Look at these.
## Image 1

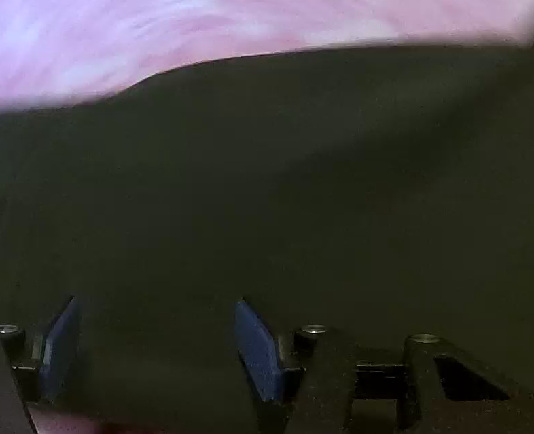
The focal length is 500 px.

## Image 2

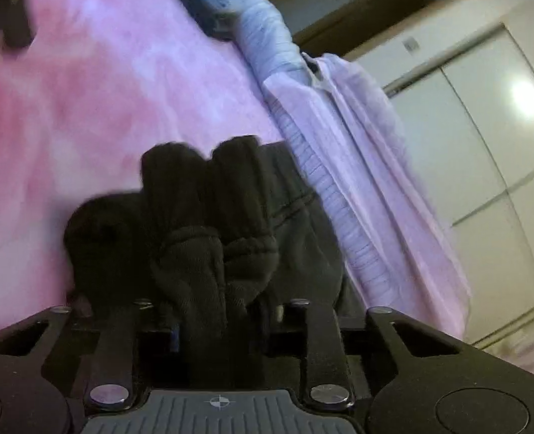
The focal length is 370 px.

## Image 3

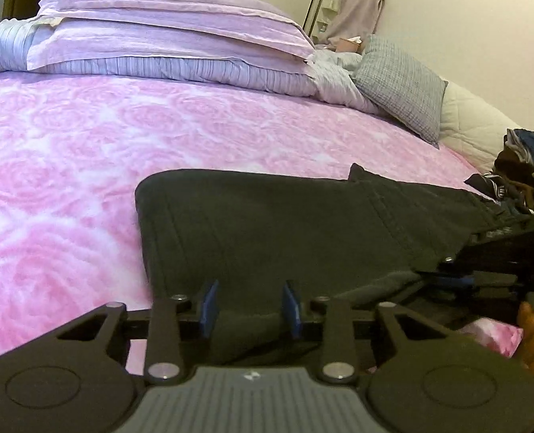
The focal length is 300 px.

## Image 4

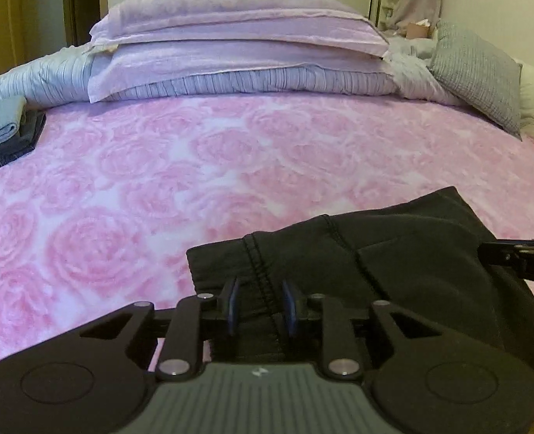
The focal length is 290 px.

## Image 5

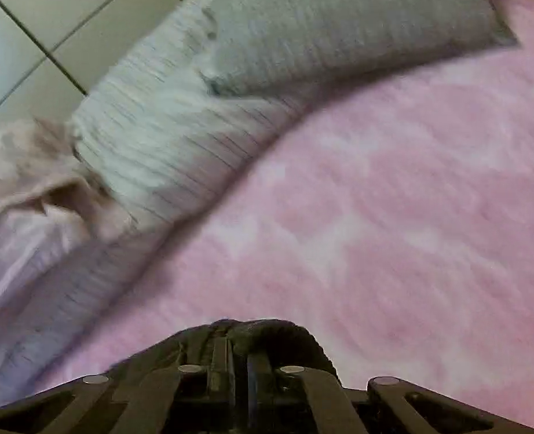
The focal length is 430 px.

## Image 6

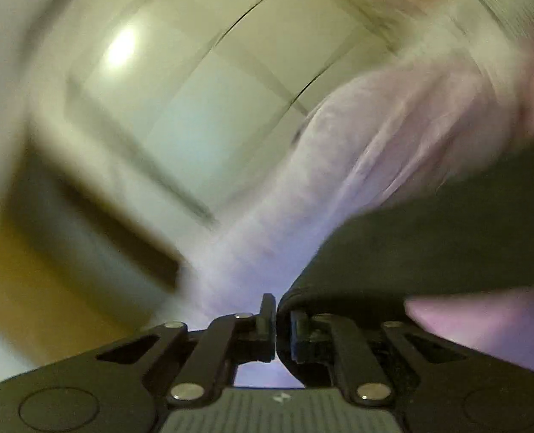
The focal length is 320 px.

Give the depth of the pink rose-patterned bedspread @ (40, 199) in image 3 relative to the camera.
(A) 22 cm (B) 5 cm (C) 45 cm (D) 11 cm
(A) 22 cm
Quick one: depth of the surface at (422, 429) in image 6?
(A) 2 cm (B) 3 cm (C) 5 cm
(C) 5 cm
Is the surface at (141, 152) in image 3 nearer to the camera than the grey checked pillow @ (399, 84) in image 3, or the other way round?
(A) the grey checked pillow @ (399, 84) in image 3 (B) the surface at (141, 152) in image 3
(B) the surface at (141, 152) in image 3
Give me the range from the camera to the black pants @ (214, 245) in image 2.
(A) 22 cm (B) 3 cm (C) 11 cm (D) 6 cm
(C) 11 cm
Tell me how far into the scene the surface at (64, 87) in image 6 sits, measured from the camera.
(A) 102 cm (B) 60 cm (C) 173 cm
(C) 173 cm
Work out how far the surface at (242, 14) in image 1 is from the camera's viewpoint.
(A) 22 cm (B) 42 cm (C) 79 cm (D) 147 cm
(B) 42 cm
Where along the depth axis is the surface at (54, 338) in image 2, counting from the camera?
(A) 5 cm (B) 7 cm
(B) 7 cm
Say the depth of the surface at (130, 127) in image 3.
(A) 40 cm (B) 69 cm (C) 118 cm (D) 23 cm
(A) 40 cm
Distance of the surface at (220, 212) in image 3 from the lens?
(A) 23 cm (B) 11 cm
(A) 23 cm
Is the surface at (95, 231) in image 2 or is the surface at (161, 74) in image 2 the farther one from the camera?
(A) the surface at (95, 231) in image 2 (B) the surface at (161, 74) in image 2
(B) the surface at (161, 74) in image 2
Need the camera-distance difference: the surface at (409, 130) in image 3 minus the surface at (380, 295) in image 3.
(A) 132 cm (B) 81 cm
(B) 81 cm
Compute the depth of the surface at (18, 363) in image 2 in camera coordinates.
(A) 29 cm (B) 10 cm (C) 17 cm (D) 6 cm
(D) 6 cm
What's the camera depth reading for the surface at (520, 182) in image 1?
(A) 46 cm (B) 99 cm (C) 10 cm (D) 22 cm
(D) 22 cm
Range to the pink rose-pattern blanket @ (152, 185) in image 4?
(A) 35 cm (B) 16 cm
(A) 35 cm
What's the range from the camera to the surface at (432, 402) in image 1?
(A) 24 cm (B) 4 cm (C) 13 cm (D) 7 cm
(D) 7 cm
